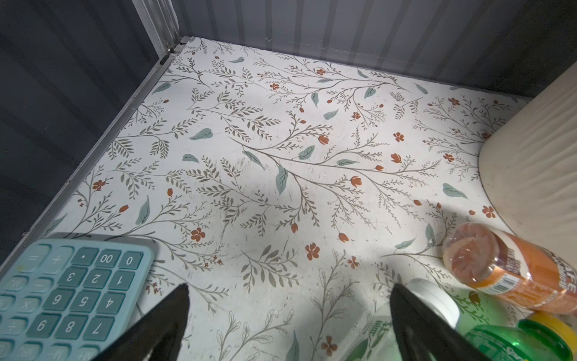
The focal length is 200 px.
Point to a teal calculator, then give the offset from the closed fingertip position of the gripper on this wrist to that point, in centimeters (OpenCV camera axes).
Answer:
[62, 297], offset (-19.2, 4.2, 7.8)

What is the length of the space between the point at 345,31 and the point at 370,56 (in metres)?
0.068

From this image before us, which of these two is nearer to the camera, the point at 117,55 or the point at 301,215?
the point at 301,215

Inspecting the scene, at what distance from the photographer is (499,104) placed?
356mm

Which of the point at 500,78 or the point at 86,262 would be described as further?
the point at 500,78

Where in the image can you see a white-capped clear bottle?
(433,300)

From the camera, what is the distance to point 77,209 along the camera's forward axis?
227 millimetres

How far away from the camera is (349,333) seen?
0.191m

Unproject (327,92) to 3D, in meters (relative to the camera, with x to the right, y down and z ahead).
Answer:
(0.065, -0.140, 0.343)

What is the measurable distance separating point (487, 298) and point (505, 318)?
0.065 feet

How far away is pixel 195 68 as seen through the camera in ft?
1.147

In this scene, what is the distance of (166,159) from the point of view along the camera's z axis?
26.4 cm

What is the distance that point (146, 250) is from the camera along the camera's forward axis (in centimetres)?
20.1

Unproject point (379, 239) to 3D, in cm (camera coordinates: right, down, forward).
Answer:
(10.4, 6.3, 23.4)

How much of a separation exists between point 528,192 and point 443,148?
10.4 centimetres

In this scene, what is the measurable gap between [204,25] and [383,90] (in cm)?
37.1

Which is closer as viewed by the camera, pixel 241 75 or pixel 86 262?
pixel 86 262

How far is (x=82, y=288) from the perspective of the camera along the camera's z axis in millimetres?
179

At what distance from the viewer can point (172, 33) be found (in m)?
0.410
